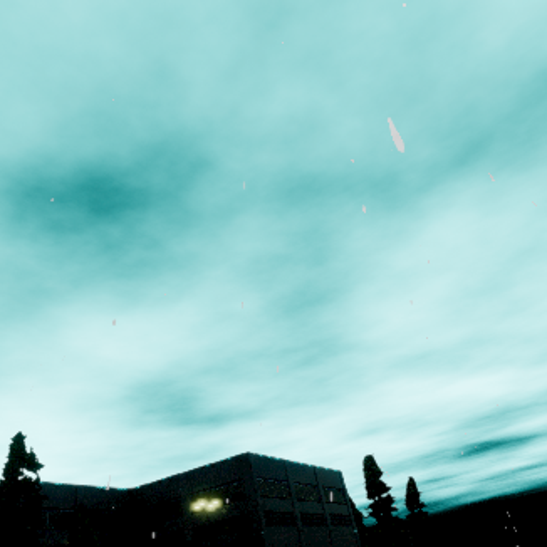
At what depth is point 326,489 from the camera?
6817 centimetres

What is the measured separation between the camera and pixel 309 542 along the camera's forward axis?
5831 cm

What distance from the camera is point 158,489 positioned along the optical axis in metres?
57.8

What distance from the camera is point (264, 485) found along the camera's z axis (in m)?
55.1

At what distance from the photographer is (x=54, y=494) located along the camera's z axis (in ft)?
165

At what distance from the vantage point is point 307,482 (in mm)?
64095
